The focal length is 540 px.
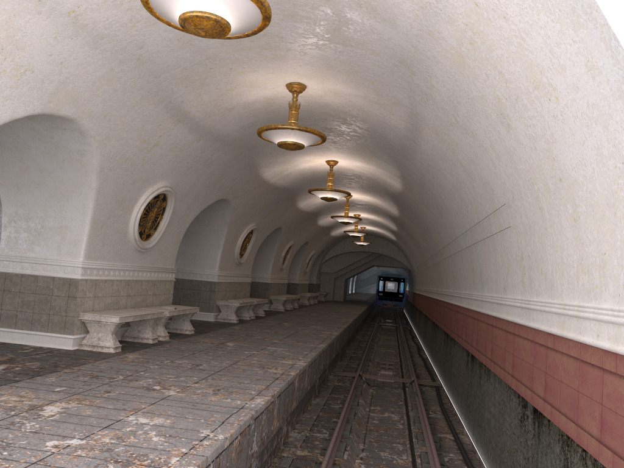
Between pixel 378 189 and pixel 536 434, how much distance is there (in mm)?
10471

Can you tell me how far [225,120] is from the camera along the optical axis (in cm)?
872

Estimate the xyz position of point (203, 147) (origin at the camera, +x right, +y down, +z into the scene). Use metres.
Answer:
(-1.86, -1.47, 9.23)

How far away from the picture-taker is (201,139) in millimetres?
8916

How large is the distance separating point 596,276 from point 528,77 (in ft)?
4.67

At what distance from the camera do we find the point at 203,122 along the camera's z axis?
8416mm

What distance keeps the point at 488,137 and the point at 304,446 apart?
471cm

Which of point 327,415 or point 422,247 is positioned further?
point 422,247

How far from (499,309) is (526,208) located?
1897 mm

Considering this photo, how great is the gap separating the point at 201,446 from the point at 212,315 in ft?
31.8

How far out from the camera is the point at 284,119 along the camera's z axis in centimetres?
938

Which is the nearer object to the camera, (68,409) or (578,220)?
(578,220)

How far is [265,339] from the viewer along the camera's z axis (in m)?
10.5

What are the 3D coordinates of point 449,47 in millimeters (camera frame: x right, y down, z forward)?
(1178, -1600, 4631)

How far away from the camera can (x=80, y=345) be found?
7529mm

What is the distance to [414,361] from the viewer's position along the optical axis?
54.9 ft

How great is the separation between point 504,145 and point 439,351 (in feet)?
34.2

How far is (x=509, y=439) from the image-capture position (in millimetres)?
5962

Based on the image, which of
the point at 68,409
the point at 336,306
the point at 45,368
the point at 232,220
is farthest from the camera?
the point at 336,306

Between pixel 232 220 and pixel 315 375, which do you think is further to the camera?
pixel 232 220

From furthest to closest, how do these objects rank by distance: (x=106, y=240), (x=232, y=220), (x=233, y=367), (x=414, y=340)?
(x=414, y=340) > (x=232, y=220) > (x=106, y=240) > (x=233, y=367)

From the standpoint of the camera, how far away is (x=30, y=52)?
5.09m

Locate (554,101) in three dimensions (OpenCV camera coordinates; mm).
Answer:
(1587, -866, 3531)
